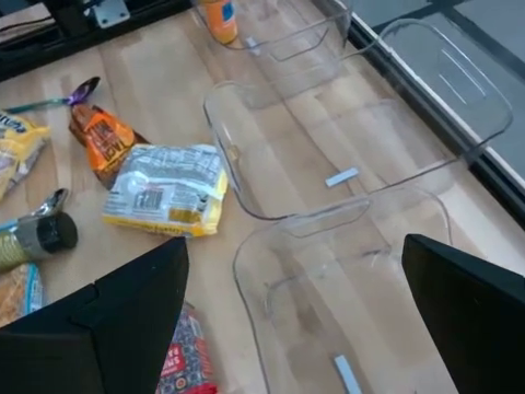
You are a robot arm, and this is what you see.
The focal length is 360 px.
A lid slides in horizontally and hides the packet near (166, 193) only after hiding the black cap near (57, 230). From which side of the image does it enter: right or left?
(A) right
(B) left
(B) left
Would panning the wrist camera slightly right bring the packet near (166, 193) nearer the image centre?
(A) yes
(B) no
(B) no
